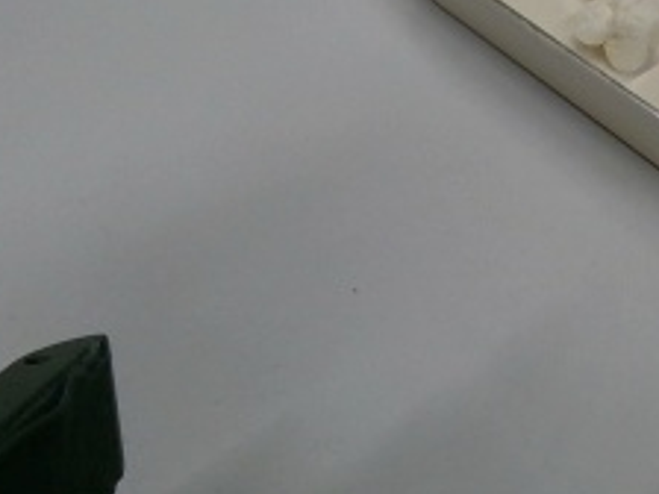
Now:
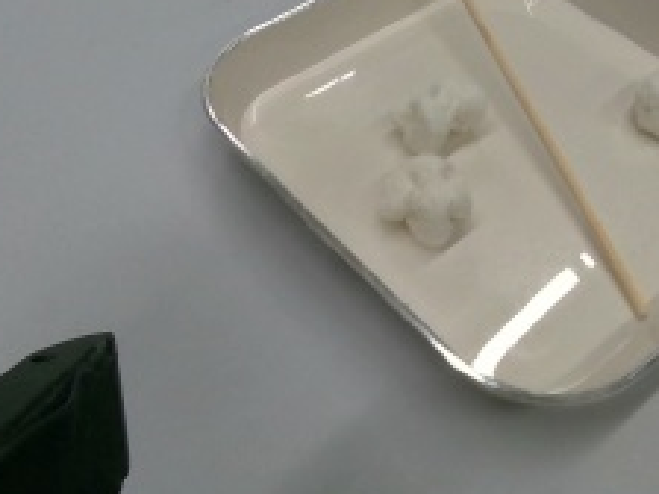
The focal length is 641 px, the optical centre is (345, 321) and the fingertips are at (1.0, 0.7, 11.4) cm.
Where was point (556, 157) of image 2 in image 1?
out of view
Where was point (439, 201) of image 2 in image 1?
[645, 19]
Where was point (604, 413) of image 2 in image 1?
out of view
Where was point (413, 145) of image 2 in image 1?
out of view
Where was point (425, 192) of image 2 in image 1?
[629, 13]
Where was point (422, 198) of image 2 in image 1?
[627, 17]
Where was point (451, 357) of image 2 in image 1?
out of view
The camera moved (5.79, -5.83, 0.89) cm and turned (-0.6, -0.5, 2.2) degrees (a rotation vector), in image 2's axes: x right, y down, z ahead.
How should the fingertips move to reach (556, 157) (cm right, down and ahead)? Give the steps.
Same point in image 1: out of view, so can't triangulate
Depth by eye ≈ 19.3 cm
Right of the camera = (x − centre x) × depth / focal length = (556 − 345) × 19.3 / 641 = 6.4 cm
Down from the camera = (y − centre y) × depth / focal length = (157 − 321) × 19.3 / 641 = -4.9 cm
Offset = (right, down, depth) − fingertips = (6.4, -4.9, 19.3) − (1.0, 0.7, 11.4) = (5.4, -5.6, 7.9) cm
If I closed now, would that point be between the fingertips? no
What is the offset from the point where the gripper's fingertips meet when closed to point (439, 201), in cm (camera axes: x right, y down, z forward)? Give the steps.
Same point in image 1: (645, 19)
Lens distortion: small
With the camera's turn undone = (645, 19) rotated by (0.6, 0.5, -2.2) degrees = (641, -2)
Shift in y = -2 − 201 = -203 px
Pixels from centre = -2 − 321 = -323 px
Depth = (focal length × move down − pixels from centre × move ahead) / shift = (641 × (-5.83) − (-323) × 0.89) / (-203) = (-3737.03 − (-287.47)) / (-203) = -3449.56 / (-203) = 17.0 cm
Right of the camera = (x − centre x) × depth / focal length = (439 − 345) × 17.0 / 641 = 2.5 cm
Down from the camera = (y − centre y) × depth / focal length = (201 − 321) × 17.0 / 641 = -3.2 cm
Offset = (right, down, depth) − fingertips = (2.5, -3.2, 17.0) − (1.0, 0.7, 11.4) = (1.5, -3.9, 5.6) cm
If I closed now, would that point be between the fingertips? no
